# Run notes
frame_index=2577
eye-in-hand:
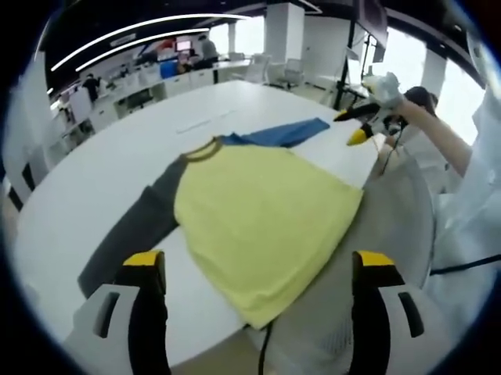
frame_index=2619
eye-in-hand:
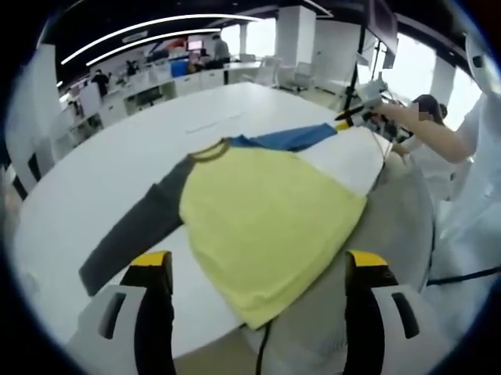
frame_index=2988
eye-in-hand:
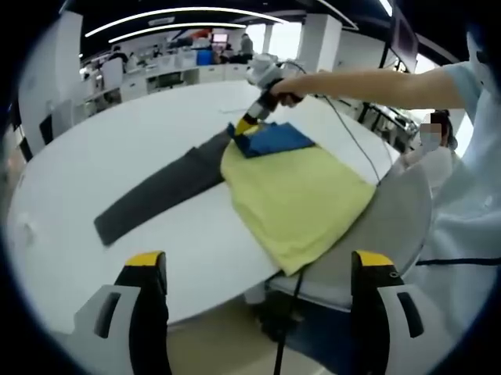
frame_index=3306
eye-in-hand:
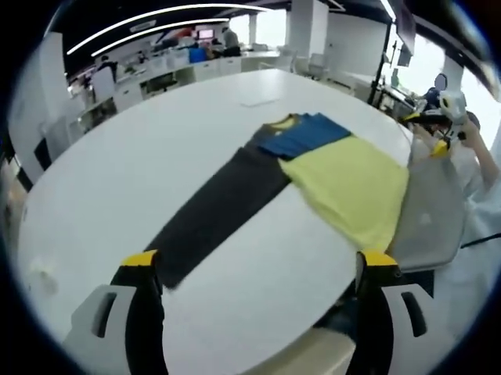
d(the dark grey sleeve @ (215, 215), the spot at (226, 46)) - 512.6 centimetres
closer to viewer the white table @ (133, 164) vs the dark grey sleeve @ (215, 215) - the dark grey sleeve
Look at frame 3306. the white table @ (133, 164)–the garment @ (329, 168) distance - 51.4 centimetres
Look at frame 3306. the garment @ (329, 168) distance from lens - 36.4 centimetres
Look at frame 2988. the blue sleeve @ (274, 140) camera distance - 49.8 centimetres
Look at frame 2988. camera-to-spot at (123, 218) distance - 25.0 centimetres
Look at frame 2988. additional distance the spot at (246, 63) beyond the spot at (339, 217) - 192.2 centimetres
